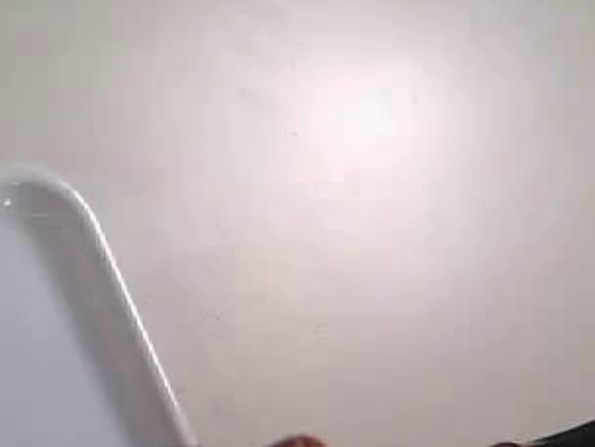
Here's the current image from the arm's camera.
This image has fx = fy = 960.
I need to know which of the point at (253, 347) and the point at (541, 267) is farther from the camera. the point at (541, 267)
I need to know which of the point at (251, 2) and the point at (85, 157) is farther from the camera. the point at (251, 2)
I need to know which of the point at (143, 285) and the point at (566, 314) is farther from the camera. the point at (566, 314)
Distance of the point at (439, 383) from the lens? No need to be exact. Don't use digits. twenty inches
Distance of the point at (439, 383) relative to the point at (85, 157)? No need to be exact. Don't use digits. nine inches
